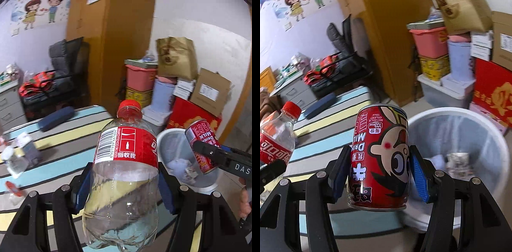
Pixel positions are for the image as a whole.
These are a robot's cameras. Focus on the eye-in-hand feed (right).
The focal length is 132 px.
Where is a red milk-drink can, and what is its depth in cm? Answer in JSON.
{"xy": [380, 156], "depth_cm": 8.5}
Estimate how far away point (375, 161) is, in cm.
8.3
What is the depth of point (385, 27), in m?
0.69
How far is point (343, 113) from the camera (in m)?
0.39
